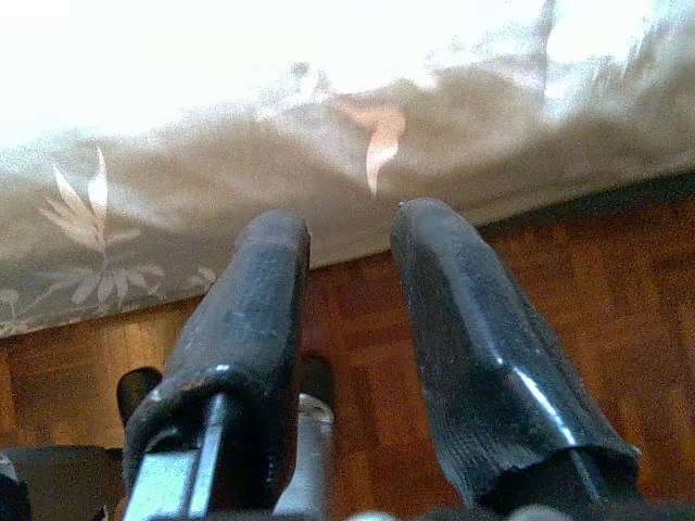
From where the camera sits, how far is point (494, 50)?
26.8 cm

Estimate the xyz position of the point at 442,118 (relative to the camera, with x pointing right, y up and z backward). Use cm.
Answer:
(6.0, 8.8, -27.7)

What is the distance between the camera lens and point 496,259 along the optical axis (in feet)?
0.23

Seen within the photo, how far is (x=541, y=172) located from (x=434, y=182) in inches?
3.62

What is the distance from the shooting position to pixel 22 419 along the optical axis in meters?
0.66

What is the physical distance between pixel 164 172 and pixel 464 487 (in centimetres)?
25.2

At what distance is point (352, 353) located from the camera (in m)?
0.68

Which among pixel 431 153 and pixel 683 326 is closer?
pixel 431 153

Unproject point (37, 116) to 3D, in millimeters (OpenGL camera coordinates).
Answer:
(-179, 81, -250)

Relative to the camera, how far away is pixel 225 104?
25.6 cm

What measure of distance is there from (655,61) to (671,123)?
57 millimetres

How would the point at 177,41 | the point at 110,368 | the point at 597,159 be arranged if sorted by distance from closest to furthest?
the point at 177,41, the point at 597,159, the point at 110,368

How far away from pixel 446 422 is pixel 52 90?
0.29m

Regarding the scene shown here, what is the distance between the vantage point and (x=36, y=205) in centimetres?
26.2

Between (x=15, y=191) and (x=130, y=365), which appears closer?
(x=15, y=191)

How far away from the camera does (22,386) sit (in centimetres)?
65.7

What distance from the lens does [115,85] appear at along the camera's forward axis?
0.25 metres

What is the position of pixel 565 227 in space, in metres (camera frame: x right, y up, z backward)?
(0.354, 0.049, -0.707)

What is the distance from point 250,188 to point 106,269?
136 mm

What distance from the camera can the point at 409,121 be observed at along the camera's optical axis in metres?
0.28

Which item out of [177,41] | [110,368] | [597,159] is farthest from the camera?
[110,368]

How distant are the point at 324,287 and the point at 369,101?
43.1cm

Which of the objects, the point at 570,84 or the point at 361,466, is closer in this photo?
the point at 570,84
